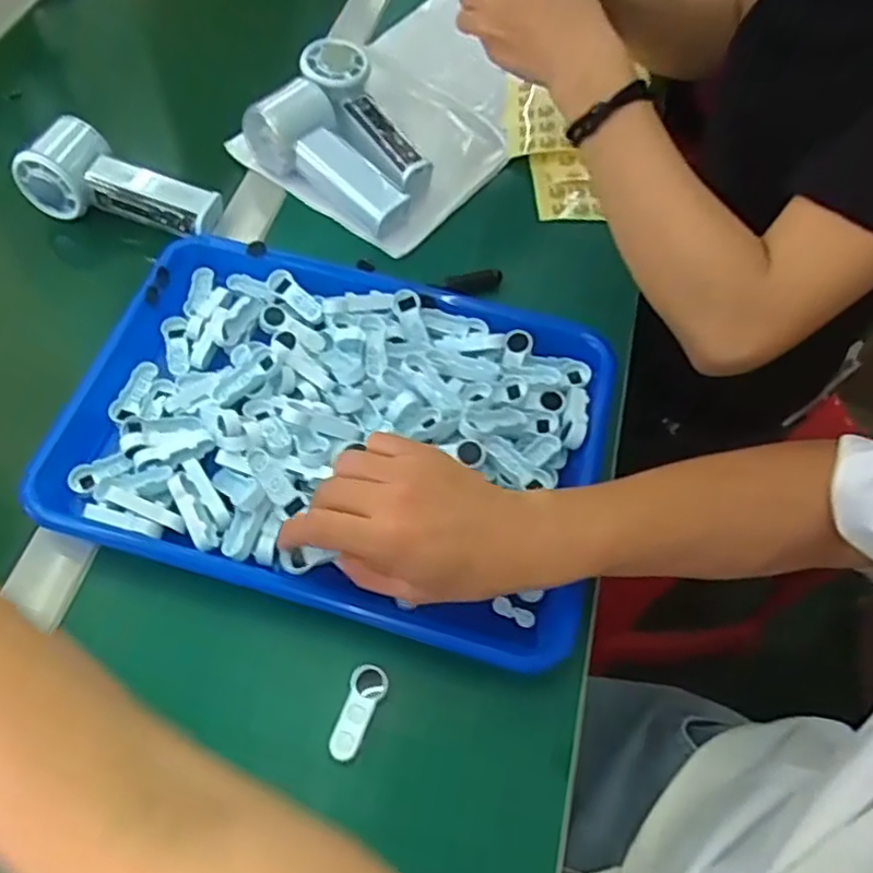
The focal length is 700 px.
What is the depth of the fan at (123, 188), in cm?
54.9
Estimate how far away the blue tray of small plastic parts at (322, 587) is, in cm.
44.7
